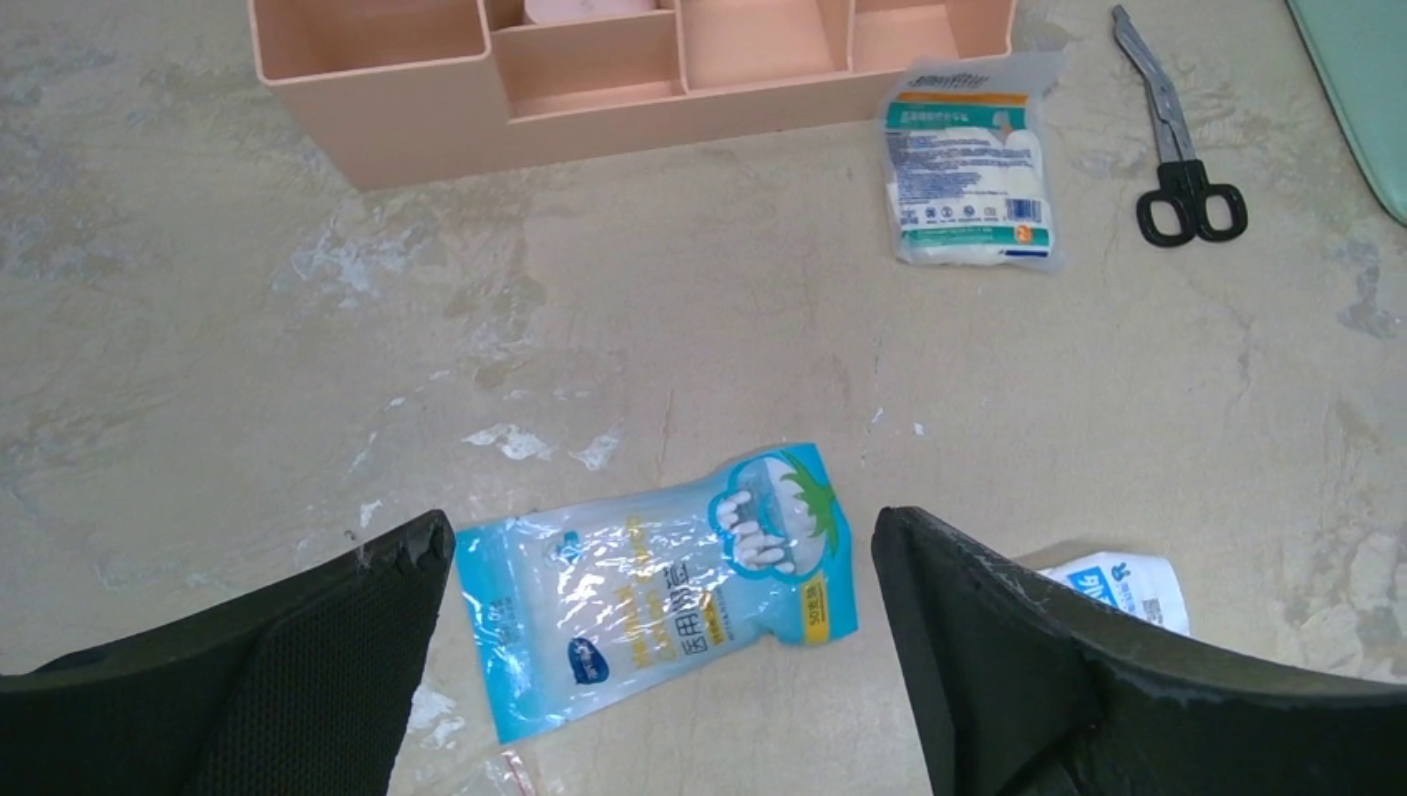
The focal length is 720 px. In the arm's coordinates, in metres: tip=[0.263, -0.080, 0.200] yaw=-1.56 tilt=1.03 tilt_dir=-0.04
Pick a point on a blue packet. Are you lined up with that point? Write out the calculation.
Blue packet: at (623, 587)
Where the gripper would land if lowered vertically: (656, 537)
Gap right in the image ≈ -0.014 m
Gap up in the image ≈ -0.022 m
Image right, in the arm's axes = (cos(yaw), sin(yaw)) = (cos(-1.56), sin(-1.56)) = (0.011, -1.000)
Image up, in the arm's axes = (-sin(yaw), cos(yaw)) = (1.000, 0.011)
Move = gap right * image right + gap up * image up = -0.014 * (0.011, -1.000) + (-0.022) * (1.000, 0.011) = (-0.022, 0.014) m
Target = tip + move = (0.263, -0.080) + (-0.022, 0.014) = (0.241, -0.066) m
Distance to move = sqrt((-0.022)^2 + 0.014^2) = 0.026 m
Lined up (within 0.02 m)? 0.026 >= 0.02, so no
